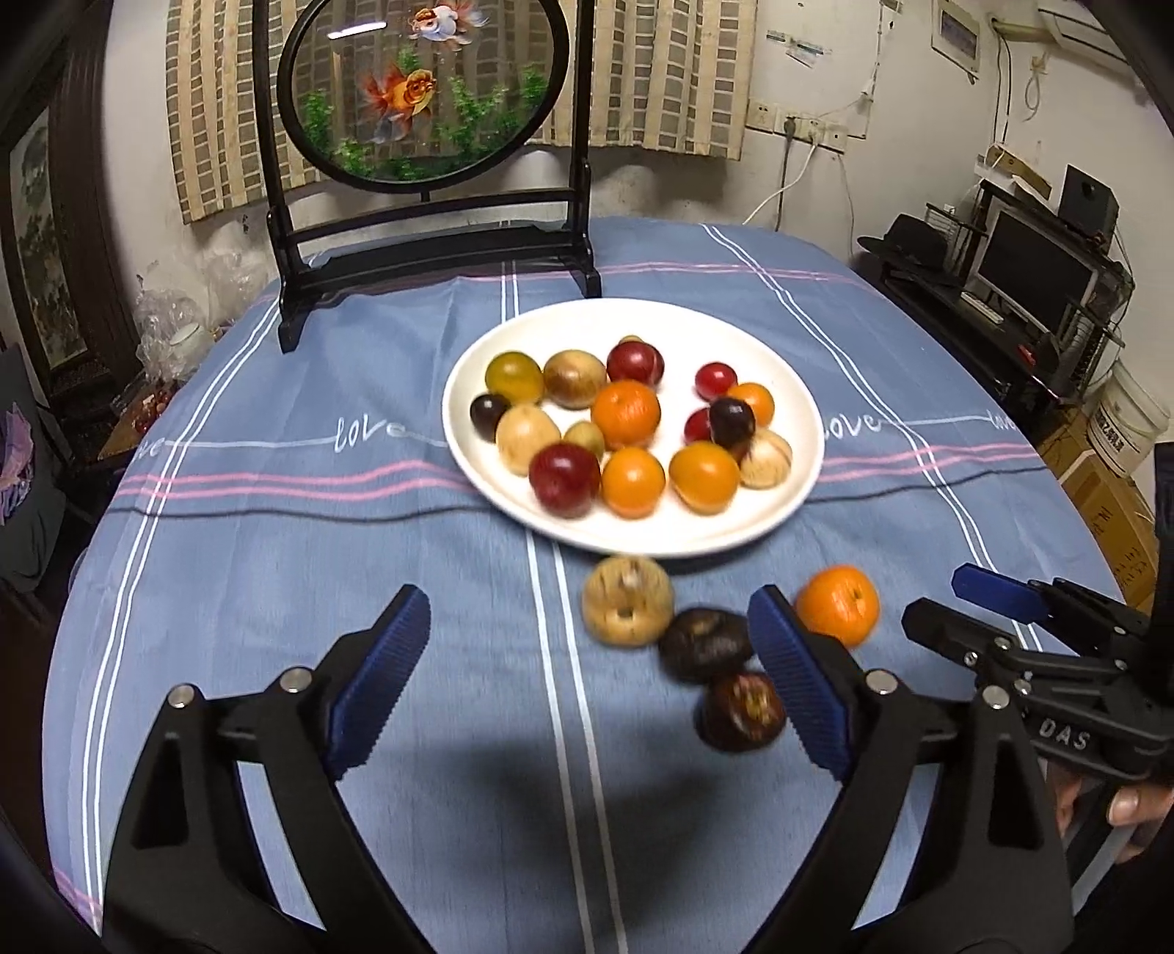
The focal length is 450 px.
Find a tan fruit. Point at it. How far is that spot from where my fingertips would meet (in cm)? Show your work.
Where the fingertips would meet: pixel (585, 582), depth ≈ 13.1 cm
Tan fruit: pixel (628, 601), depth ≈ 19.1 cm
Forward = object depth − fingertip depth = 19.1 − 13.1 = 6.0 cm
Right of the fingertips ≈ 1.9 cm
Down from the fingertips ≈ 2.5 cm
Total distance = √(forward² + right² + down²) = √(6.0² + 1.9² + 2.5²) = 6.8 cm
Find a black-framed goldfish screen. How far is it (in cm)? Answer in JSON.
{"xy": [425, 96], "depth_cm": 32.0}
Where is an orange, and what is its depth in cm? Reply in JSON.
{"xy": [839, 605], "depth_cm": 18.6}
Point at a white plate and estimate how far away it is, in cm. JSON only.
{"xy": [799, 439], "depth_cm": 28.1}
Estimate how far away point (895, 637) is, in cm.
20.3
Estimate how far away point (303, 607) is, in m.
0.205
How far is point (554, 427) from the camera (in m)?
0.266
